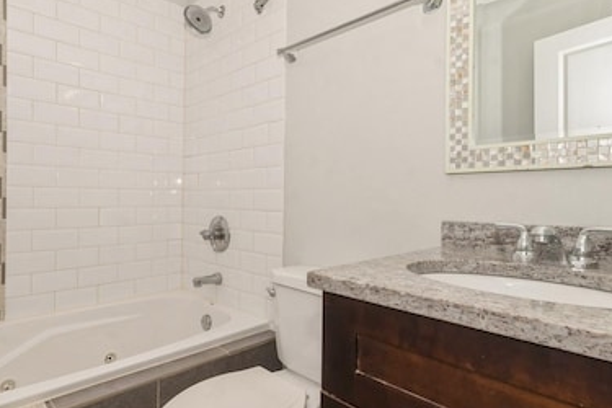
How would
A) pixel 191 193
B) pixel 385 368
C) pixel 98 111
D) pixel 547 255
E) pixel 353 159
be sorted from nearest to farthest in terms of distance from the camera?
pixel 385 368, pixel 547 255, pixel 353 159, pixel 98 111, pixel 191 193

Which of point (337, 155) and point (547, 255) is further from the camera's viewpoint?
point (337, 155)

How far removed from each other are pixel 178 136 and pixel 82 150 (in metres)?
0.58

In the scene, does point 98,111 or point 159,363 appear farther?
point 98,111

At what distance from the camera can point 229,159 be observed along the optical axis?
201 centimetres

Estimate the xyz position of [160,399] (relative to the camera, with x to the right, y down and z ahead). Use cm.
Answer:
(-48, 64, 119)

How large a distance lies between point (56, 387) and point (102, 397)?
0.44 ft

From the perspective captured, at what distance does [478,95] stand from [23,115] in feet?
6.06

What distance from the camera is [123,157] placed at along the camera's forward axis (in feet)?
6.50

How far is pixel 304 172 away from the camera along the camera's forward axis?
5.53 feet

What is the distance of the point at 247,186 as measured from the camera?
191 centimetres

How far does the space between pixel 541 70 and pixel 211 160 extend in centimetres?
151

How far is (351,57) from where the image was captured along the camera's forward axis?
153cm

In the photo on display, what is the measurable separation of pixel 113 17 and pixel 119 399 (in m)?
1.85

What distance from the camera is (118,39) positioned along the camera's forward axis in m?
1.95

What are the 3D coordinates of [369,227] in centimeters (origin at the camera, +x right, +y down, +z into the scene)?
(22, 9, 149)

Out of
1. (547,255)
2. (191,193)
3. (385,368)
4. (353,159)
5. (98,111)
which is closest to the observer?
(385,368)

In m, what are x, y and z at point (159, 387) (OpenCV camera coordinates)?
(-0.49, 0.60, 1.19)

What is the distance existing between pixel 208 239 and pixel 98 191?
0.63 metres

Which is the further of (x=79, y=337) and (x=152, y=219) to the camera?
(x=152, y=219)

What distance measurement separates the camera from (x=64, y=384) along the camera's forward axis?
3.40ft

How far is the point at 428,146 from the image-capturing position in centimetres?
134

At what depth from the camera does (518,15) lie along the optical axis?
3.93ft
